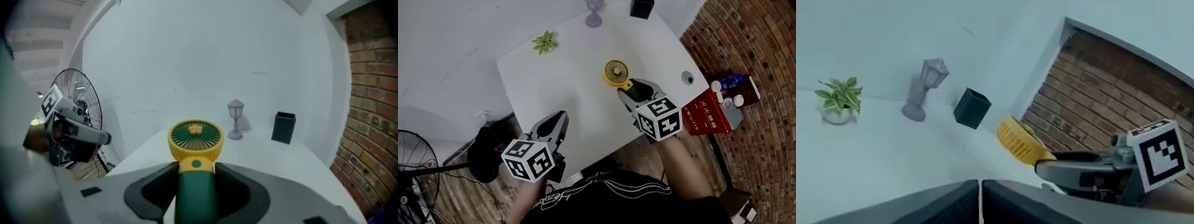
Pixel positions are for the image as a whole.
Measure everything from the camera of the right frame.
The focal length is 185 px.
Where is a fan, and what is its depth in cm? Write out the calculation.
Pixel: (1020, 139)
Endpoints: (1012, 155), (1034, 134)
Apparent span = √((1034 − 1012)² + (155 − 134)²) = 30 px
Physical span ≈ 4.3 cm
Depth = focal length × physical span / apparent span = 185 × 4.3 / 30 = 26.5 cm
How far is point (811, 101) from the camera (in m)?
0.32
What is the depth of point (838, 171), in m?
0.23
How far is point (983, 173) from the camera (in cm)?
44.6
